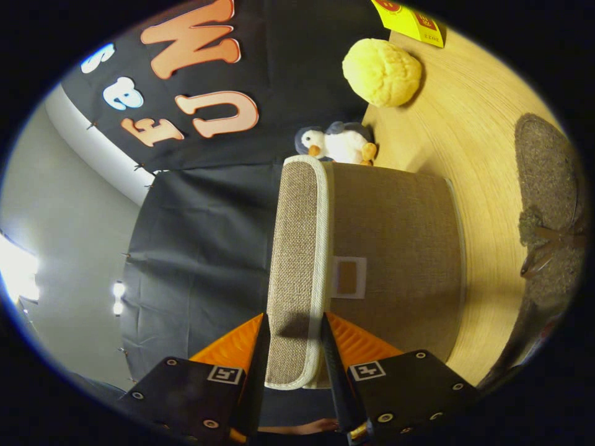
(1) Can you tell how far point (169, 97) is from the camera, in centimetres?
Solution: Approx. 52.0 cm
(2) i need the depth for point (194, 264)
Report lengths in centimetres.
Solution: Approx. 88.0 cm
(3) At what distance from the camera does the toy penguin seen at (339, 144) appear, in centimetres?
Solution: Approx. 46.8 cm
(4) Which is further off, point (199, 196) or point (181, 256)?
Solution: Point (199, 196)
(5) Relative to the camera, is point (142, 134) nearer than point (149, 170)?
Solution: Yes
(6) Quick one: depth of point (276, 277), in centimetres?
Solution: Approx. 13.4 cm
